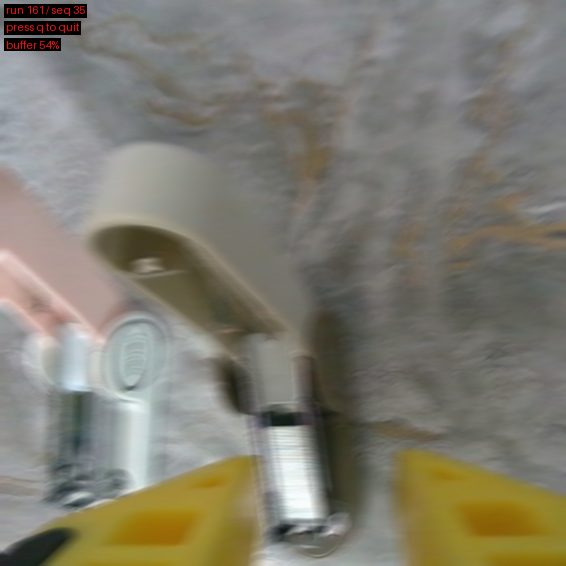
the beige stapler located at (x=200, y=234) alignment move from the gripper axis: Left: 19 millimetres, then up: 49 millimetres.
